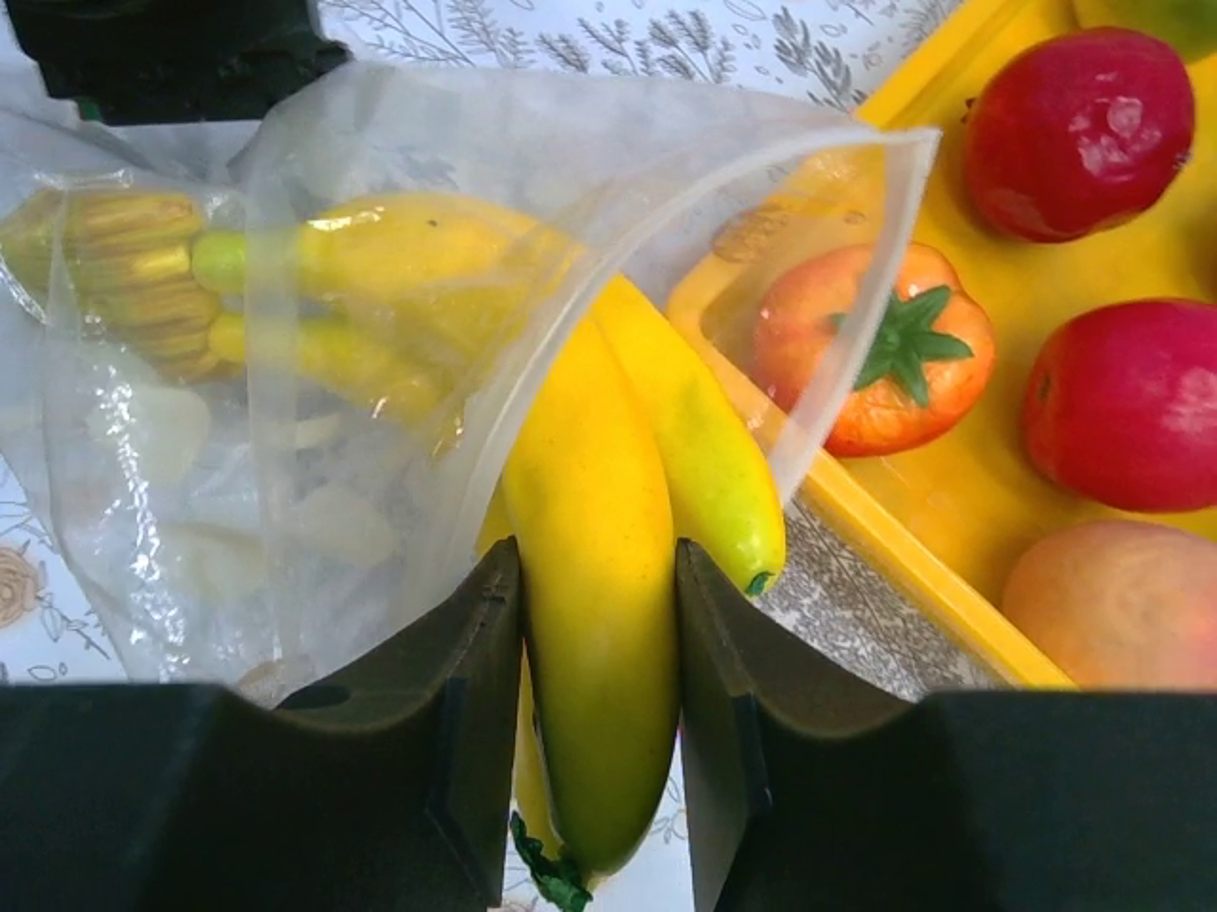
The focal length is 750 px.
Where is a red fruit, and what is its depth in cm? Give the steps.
Position in the image: (1079, 133)
Opposite edges: (1048, 39), (1107, 228)
Span in the image = √((1107 − 1048)² + (228 − 39)²) = 198 px
Physical span ≈ 7.2 cm
Depth = focal length × physical span ÷ span in the image = 750 × 7.2 ÷ 198 = 27.3 cm
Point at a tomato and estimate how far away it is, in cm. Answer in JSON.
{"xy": [927, 369], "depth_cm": 23.5}
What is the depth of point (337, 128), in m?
0.19
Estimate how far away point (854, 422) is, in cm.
24.2
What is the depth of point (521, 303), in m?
0.15
